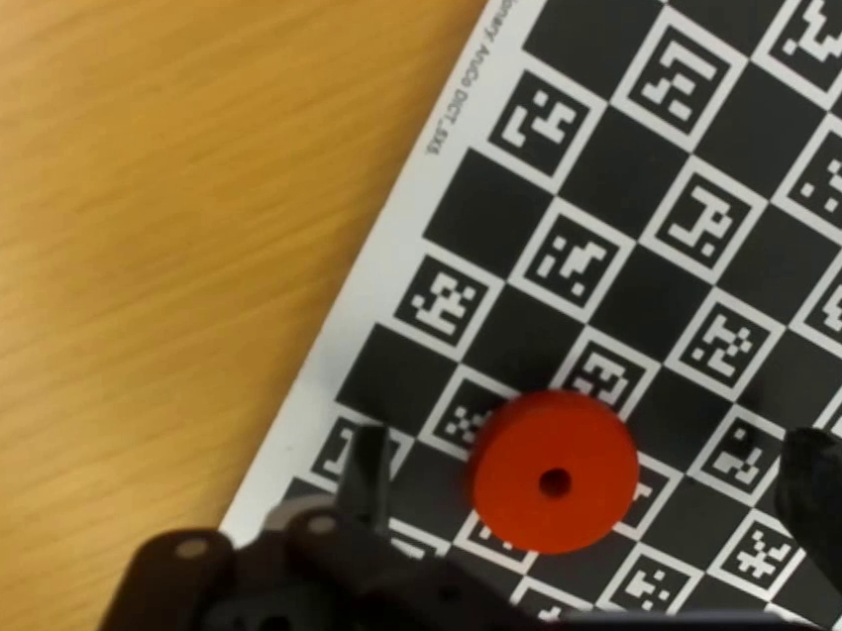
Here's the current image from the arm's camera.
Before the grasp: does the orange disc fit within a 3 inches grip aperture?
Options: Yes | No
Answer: Yes
